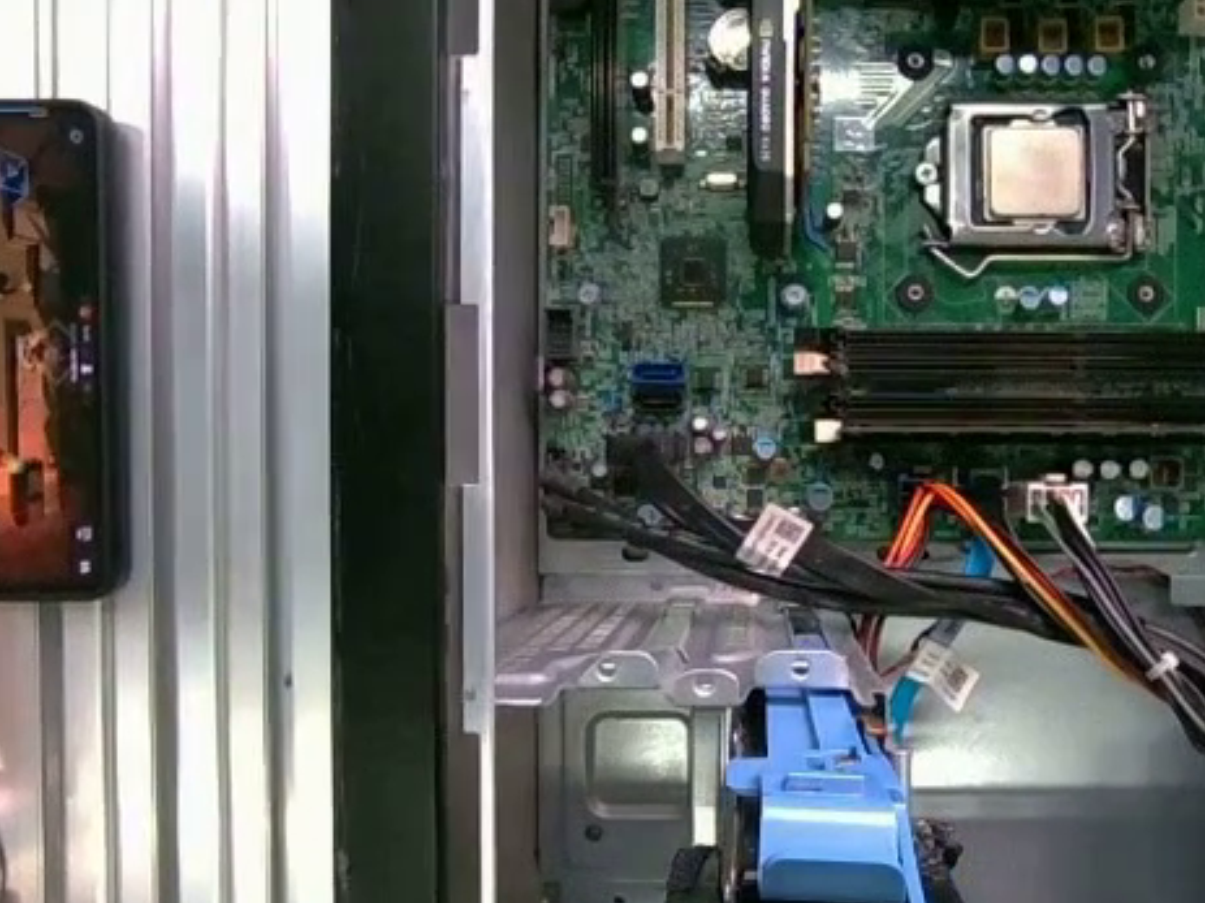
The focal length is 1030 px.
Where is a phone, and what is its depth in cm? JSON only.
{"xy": [6, 347], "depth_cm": 33.9}
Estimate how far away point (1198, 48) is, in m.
0.33
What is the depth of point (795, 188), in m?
0.27
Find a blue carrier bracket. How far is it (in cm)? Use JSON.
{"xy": [826, 878], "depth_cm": 12.0}
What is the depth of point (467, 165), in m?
0.18
